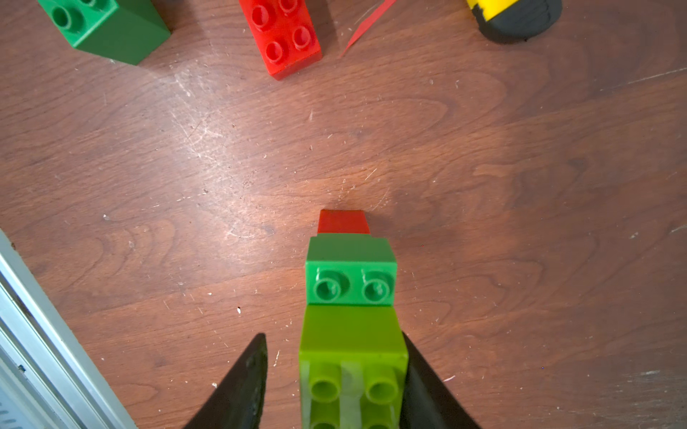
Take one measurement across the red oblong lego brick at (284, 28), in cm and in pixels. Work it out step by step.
Actual size: about 3.2 cm
Edge pixels: (256, 41), (310, 18)
Size in pixels = sqrt((310 - 256)^2 + (41 - 18)^2) = 59 px
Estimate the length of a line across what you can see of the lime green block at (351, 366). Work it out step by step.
Actual size: about 3.2 cm
Edge pixels: (299, 366), (407, 366)
Size in pixels = 407 - 299 = 108 px
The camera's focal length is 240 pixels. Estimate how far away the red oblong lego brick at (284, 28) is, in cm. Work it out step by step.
Depth = focal length * actual size / size in pixels = 240 * 3.2 / 59 = 13.0 cm
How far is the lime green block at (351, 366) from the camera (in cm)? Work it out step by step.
Depth = focal length * actual size / size in pixels = 240 * 3.2 / 108 = 7.1 cm
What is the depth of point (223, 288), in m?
0.202
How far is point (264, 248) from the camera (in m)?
0.189
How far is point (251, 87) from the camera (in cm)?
15.2
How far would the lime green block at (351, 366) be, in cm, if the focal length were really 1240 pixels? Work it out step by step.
Depth = focal length * actual size / size in pixels = 1240 * 3.2 / 108 = 36.7 cm
